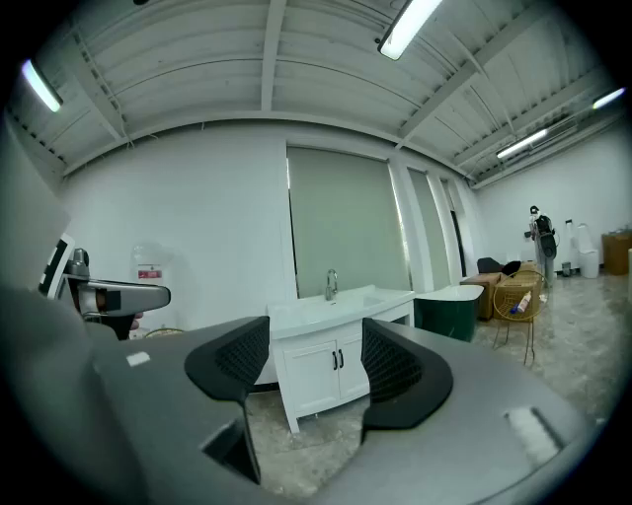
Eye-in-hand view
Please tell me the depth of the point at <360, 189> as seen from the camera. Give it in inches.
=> 69 in.
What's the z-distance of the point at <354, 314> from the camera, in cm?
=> 78 cm.
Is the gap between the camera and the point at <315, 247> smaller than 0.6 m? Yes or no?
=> No.
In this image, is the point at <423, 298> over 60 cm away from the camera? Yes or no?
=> Yes.
